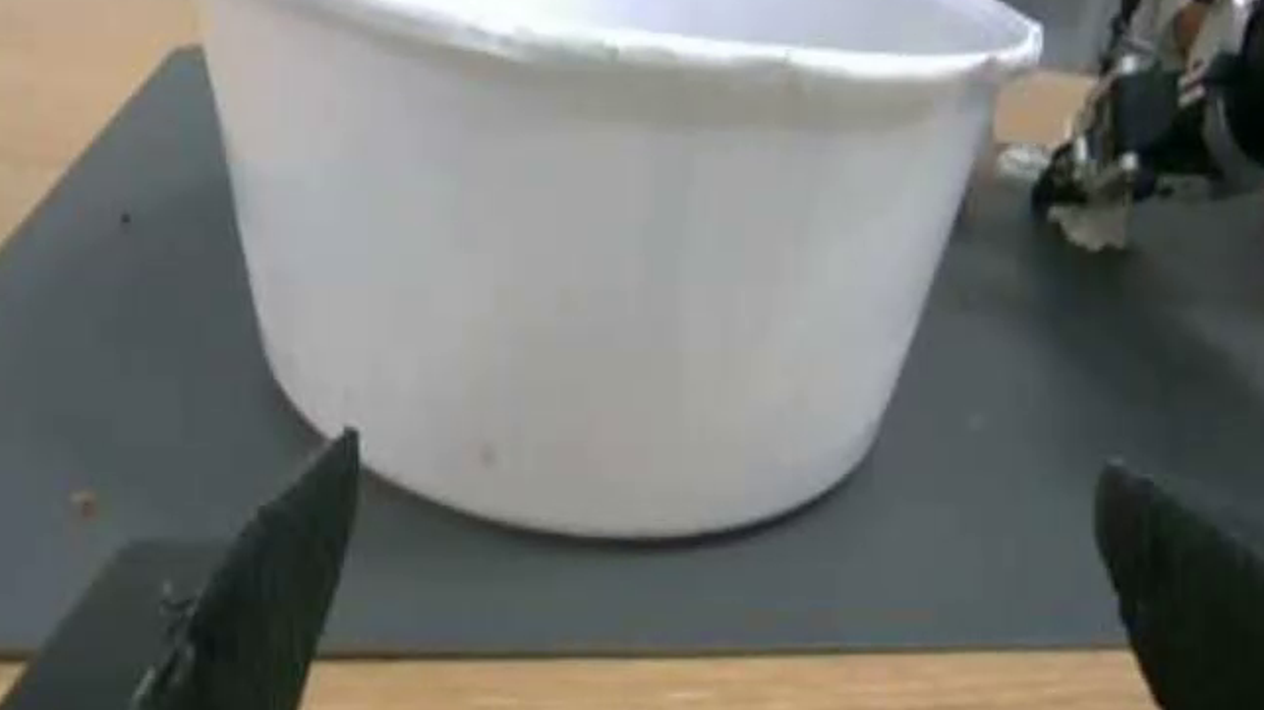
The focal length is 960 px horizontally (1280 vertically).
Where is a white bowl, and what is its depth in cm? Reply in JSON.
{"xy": [602, 168], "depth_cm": 18.9}
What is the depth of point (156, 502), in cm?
23.0
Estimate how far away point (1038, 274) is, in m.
0.436
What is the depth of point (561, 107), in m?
0.181
